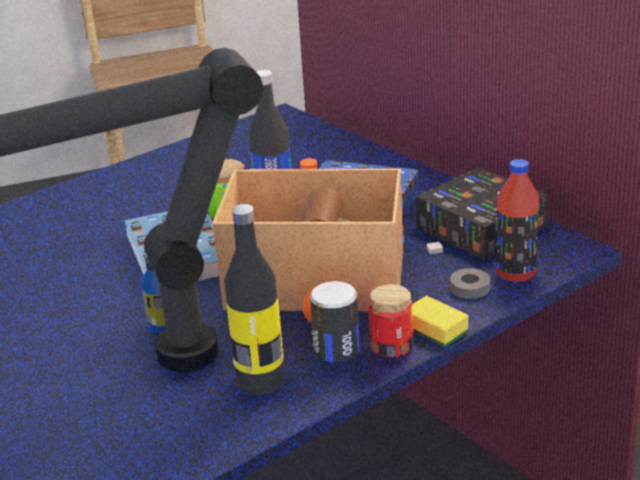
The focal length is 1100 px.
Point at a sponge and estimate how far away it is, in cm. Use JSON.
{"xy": [438, 321], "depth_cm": 176.5}
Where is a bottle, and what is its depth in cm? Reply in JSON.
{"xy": [253, 311], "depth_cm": 160.7}
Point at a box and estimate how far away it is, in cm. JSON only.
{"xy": [468, 211], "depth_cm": 200.8}
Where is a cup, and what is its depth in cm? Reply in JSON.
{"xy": [324, 205], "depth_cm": 188.8}
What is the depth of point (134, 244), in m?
2.051
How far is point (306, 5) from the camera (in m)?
2.596
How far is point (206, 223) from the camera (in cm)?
210.6
